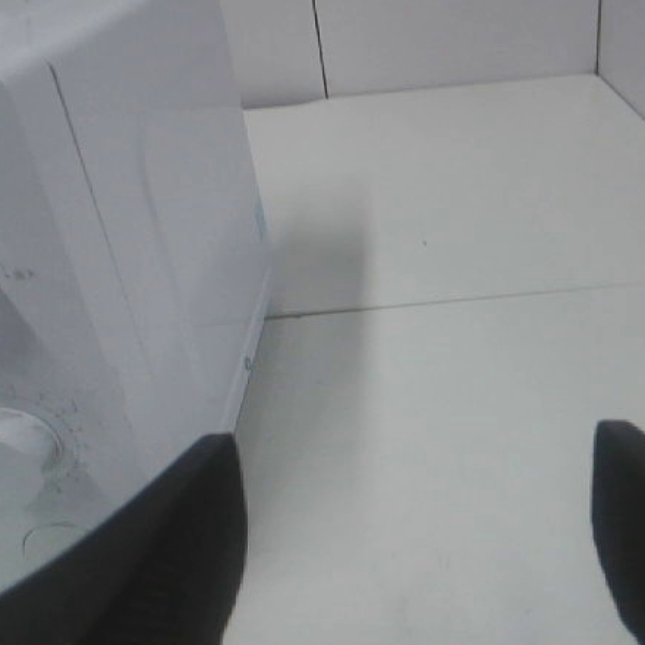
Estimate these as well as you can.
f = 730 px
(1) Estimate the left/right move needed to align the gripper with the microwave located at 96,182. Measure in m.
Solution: Left by 0.110 m
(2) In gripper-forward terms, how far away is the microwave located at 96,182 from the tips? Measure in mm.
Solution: ~169 mm
